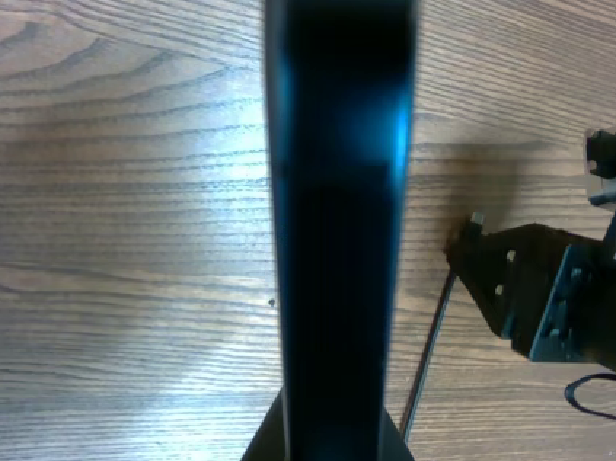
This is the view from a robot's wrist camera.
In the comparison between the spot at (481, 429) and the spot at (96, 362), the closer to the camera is the spot at (96, 362).
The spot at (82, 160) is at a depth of 0.252 metres.
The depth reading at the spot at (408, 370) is 0.331 metres.
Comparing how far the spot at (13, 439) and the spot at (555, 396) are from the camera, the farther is the spot at (555, 396).
